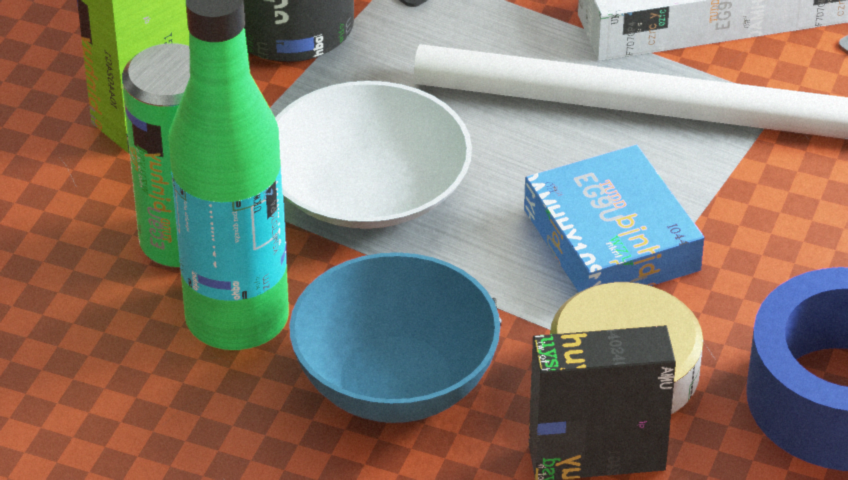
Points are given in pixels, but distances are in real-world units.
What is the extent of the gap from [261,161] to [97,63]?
22.2 cm

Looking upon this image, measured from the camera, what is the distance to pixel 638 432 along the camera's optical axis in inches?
55.22

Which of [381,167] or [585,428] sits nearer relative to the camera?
[585,428]

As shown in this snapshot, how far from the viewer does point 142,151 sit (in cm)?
148.0

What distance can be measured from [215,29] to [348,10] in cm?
33.1

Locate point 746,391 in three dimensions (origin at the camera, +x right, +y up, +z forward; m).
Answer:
(0.181, -0.085, 1.470)

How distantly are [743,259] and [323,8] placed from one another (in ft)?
1.03

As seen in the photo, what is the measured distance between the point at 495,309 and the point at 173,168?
0.19m

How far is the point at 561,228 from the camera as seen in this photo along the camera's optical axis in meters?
1.52

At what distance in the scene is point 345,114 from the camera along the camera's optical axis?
1617 mm

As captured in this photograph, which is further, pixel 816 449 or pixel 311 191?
pixel 311 191

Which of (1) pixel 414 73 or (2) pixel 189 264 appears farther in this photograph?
(1) pixel 414 73

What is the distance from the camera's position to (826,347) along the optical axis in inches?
58.78

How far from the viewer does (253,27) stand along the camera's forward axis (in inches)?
65.24

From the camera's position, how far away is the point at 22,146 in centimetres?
162.0

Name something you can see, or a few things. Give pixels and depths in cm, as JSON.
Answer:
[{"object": "bottle", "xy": [227, 188], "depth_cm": 140.7}, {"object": "bowl", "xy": [394, 335], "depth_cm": 149.5}]

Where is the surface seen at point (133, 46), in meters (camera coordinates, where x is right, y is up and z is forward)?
(-0.173, 0.116, 1.565)

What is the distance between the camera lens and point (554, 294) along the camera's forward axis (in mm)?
1525
